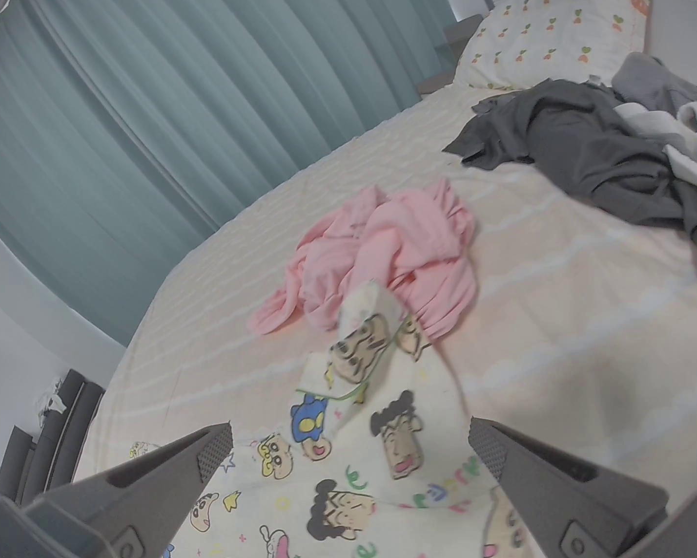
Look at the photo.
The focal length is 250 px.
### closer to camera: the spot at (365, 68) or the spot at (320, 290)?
the spot at (320, 290)

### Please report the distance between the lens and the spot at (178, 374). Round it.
roughly 0.41 m

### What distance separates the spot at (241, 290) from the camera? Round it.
roughly 0.50 m

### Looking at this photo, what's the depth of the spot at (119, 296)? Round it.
roughly 1.48 m

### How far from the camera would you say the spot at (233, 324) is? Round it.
roughly 0.42 m

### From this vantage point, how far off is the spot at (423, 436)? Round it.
roughly 0.14 m

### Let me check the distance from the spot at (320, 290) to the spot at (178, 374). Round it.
roughly 0.37 m

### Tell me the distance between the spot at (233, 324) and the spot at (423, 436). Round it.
roughly 0.38 m

